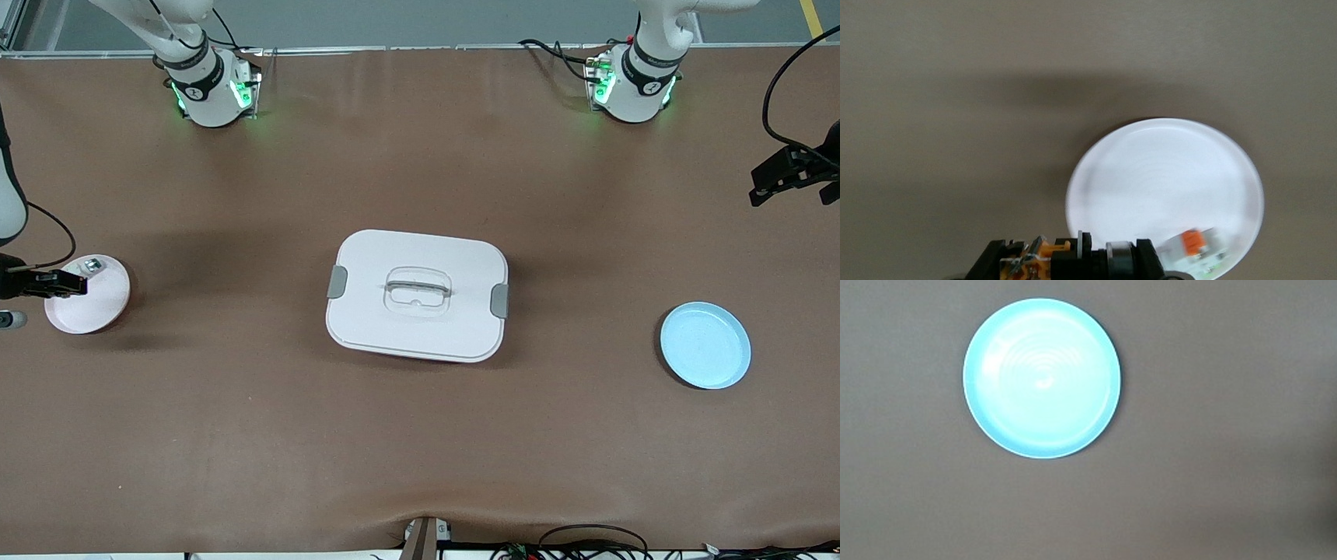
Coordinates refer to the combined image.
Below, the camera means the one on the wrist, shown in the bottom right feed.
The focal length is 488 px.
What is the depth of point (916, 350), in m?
0.58
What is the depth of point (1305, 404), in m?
0.59
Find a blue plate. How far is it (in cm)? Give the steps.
Location: (1044, 379)
Edges: (1042, 299), (1042, 459)
Size in the image = 459 - 299 = 160 px
Physical size ~ 18.6 cm
Distance from the camera = focal length * physical size / size in the image = 488 * 18.6 / 160 = 56.7 cm
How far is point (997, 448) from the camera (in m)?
0.60
